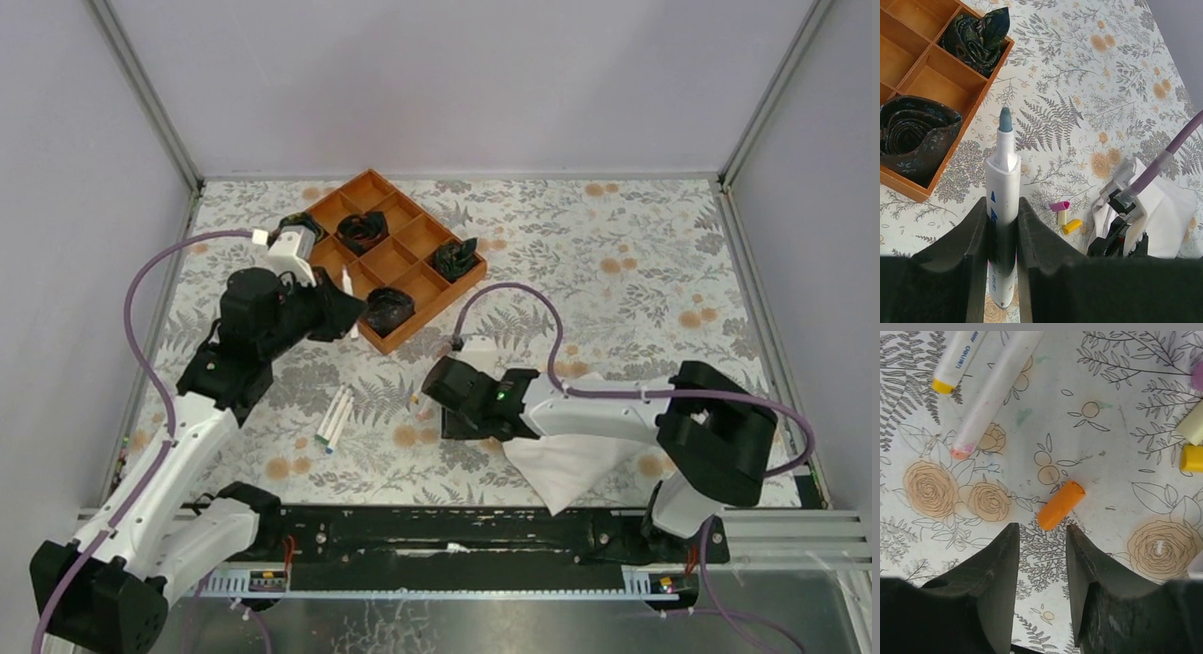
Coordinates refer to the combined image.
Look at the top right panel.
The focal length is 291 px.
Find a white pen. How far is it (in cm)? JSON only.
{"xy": [1002, 176], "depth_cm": 9.8}
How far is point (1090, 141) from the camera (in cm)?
50.1
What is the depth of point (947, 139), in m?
0.317
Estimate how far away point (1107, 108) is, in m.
0.545
